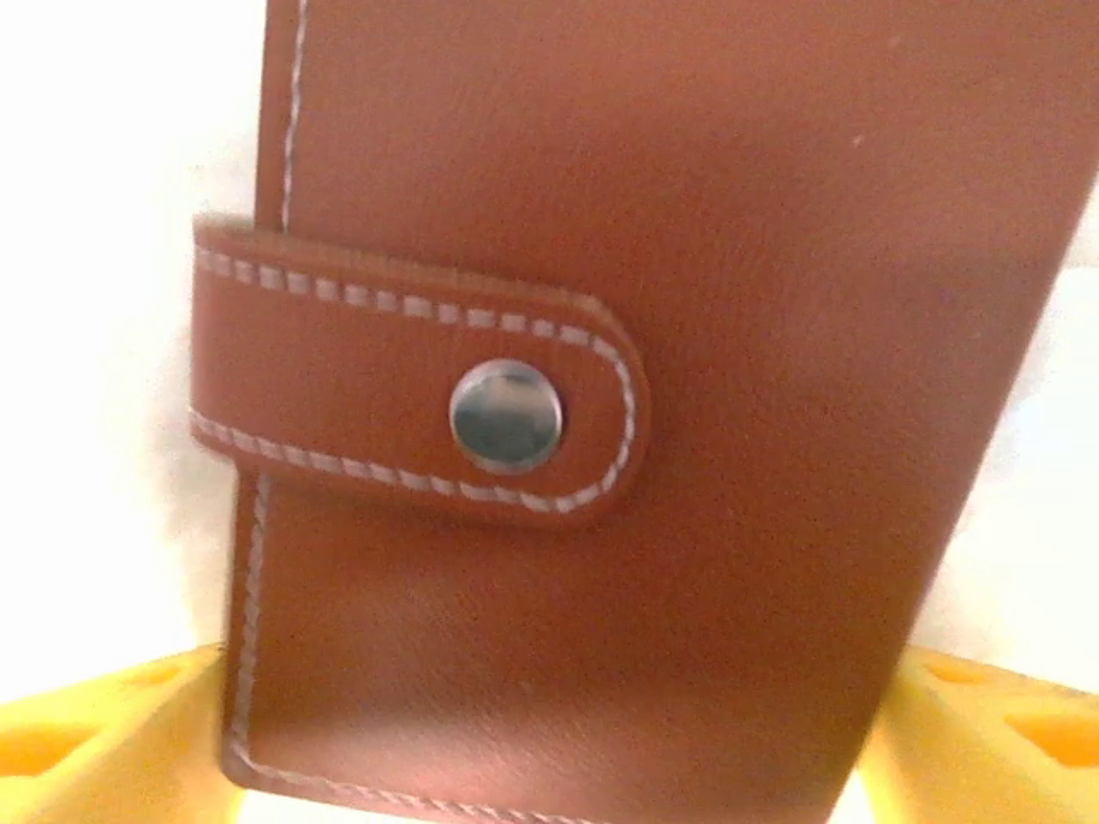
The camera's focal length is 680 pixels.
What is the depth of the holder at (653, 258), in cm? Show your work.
Actual size ≈ 7.8 cm
Opposite edges: (194, 411), (1000, 411)
Size in the image = 1000 − 194 = 806 px
Depth = focal length × actual size / size in the image = 680 × 7.8 / 806 = 6.6 cm
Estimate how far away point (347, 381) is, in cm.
6.2
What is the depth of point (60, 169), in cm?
7.5
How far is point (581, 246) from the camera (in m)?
0.06
